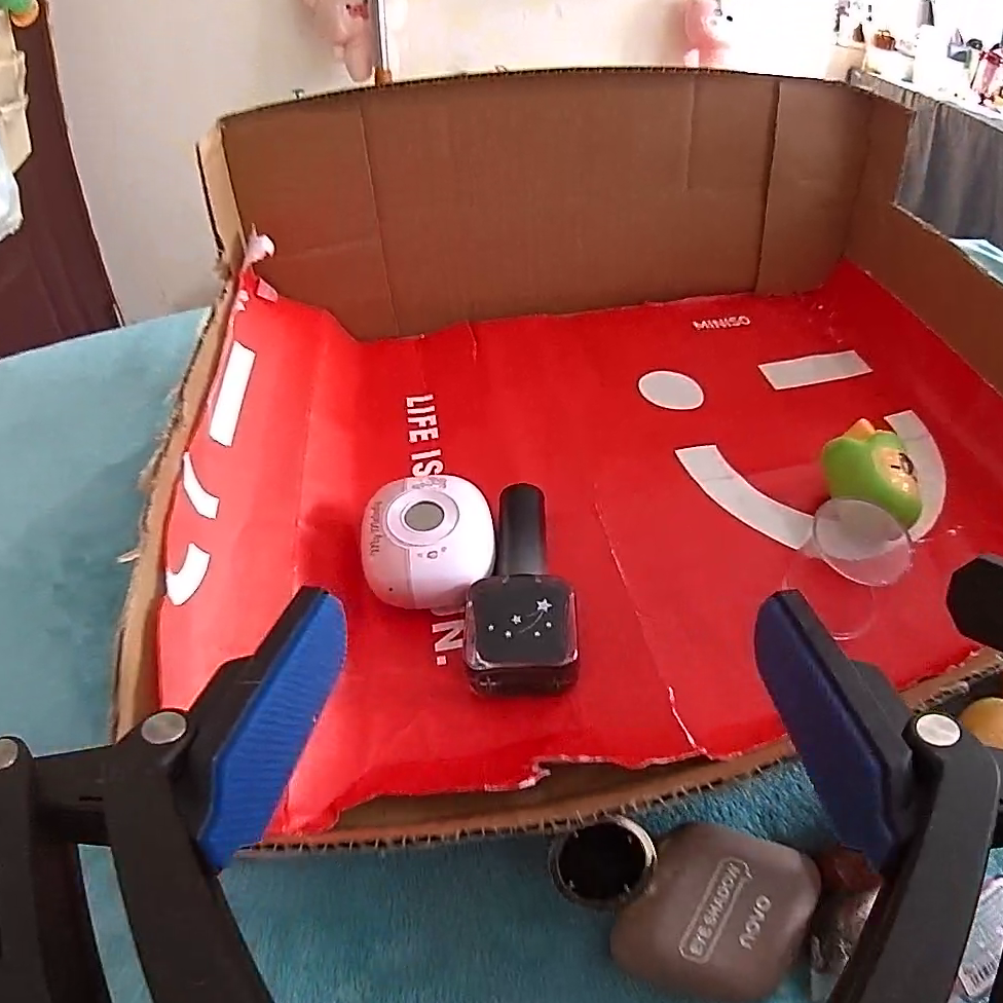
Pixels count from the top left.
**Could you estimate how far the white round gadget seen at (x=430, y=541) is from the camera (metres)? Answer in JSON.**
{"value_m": 0.20}

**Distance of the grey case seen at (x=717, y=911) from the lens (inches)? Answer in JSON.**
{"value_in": 5}

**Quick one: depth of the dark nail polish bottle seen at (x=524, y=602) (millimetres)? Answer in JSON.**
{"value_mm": 191}

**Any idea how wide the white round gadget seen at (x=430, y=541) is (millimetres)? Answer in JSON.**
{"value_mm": 46}

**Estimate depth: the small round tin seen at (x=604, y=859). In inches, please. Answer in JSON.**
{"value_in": 5}

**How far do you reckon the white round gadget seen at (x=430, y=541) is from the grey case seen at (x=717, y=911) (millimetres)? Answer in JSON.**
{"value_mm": 143}

